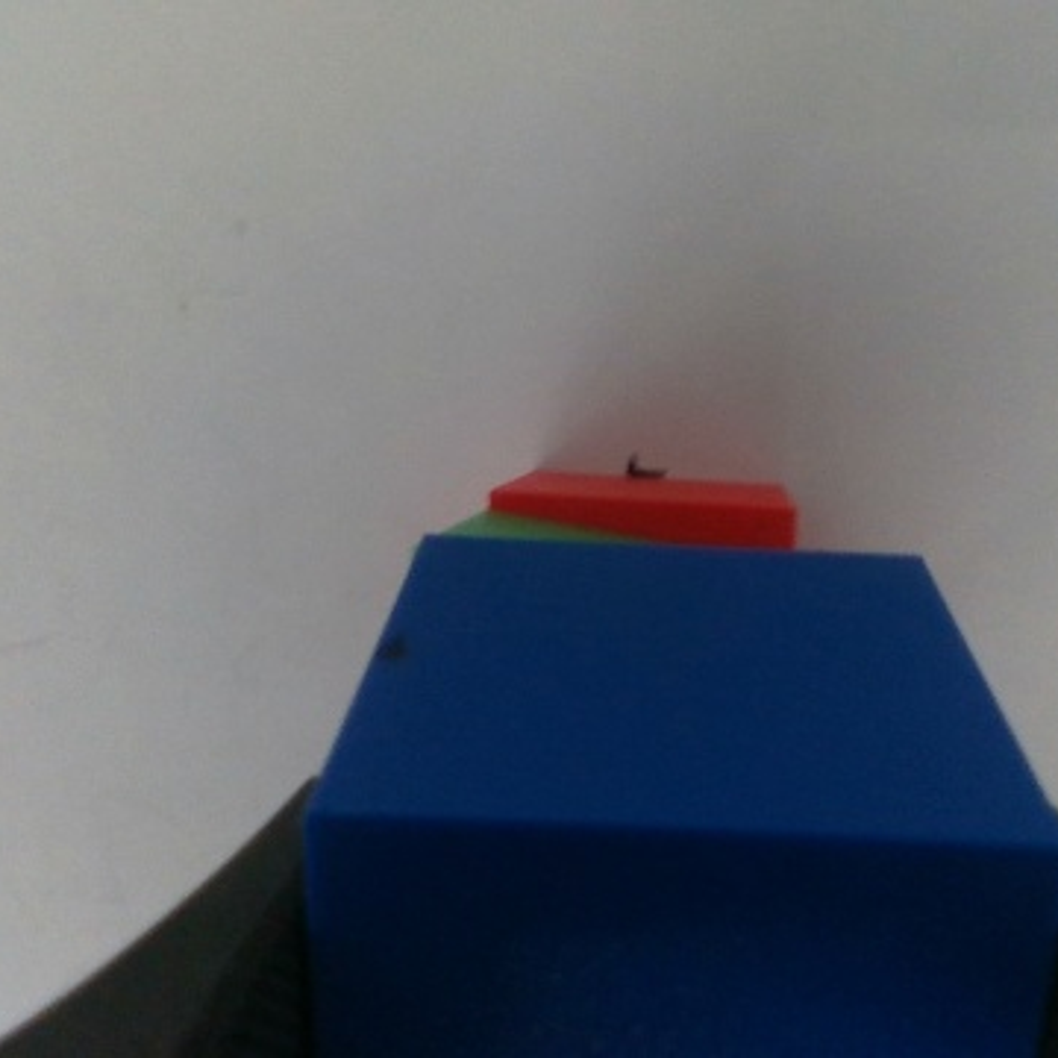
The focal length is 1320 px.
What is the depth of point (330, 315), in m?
0.260
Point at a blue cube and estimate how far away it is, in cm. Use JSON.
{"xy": [686, 839], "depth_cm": 9.3}
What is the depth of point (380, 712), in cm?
10.6
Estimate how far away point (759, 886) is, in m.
0.093
